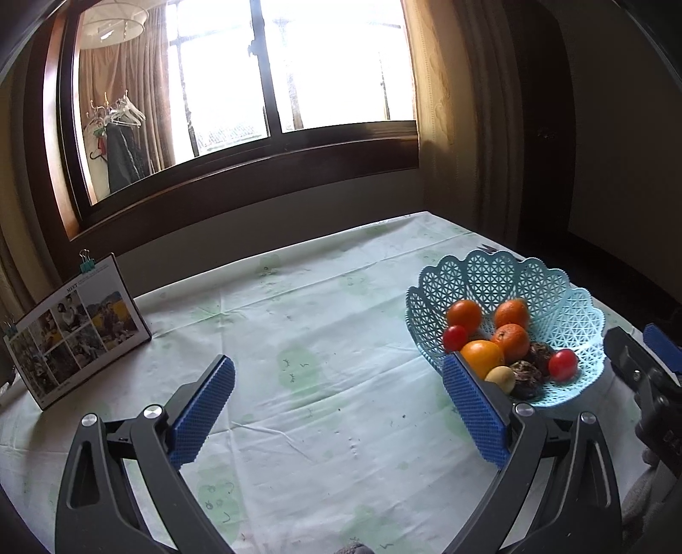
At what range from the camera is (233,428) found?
7.84 inches

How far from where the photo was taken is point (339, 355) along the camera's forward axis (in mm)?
263

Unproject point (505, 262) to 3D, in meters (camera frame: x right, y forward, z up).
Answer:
(0.207, 0.276, 0.023)

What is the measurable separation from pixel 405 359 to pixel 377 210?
0.664 metres

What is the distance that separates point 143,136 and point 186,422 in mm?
2254

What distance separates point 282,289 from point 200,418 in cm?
31.1

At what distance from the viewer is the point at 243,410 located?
216 mm

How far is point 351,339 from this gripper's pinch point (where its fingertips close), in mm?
152

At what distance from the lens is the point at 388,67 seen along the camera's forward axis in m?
0.726

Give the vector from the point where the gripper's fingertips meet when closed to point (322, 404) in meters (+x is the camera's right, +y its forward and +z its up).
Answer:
(-0.013, 0.085, -0.075)

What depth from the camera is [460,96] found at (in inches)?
22.97

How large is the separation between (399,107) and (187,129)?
1.658 metres

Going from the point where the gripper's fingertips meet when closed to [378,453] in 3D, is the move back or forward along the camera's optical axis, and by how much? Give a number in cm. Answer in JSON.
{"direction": "forward", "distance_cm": 3.8}

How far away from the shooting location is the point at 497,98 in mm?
610

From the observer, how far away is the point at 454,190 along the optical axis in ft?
2.570

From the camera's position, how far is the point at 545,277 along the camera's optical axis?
0.241 meters

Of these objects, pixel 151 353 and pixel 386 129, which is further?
pixel 386 129

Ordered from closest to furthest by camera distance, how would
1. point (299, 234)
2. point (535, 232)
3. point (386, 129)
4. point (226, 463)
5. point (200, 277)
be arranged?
point (226, 463)
point (200, 277)
point (299, 234)
point (386, 129)
point (535, 232)

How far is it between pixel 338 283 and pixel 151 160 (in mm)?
2059

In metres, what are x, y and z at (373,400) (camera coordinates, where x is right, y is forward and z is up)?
(0.031, 0.212, -0.104)

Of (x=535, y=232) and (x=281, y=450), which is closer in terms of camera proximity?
(x=281, y=450)

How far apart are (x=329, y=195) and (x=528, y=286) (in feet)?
2.020

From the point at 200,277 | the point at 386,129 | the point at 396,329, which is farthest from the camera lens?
the point at 386,129

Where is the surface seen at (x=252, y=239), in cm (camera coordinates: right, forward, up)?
(-24.1, 71.5, 12.1)

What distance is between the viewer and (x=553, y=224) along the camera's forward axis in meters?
1.436

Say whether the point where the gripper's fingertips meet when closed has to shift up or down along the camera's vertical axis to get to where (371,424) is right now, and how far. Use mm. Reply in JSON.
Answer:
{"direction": "down", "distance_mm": 83}

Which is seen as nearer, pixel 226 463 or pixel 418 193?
pixel 226 463
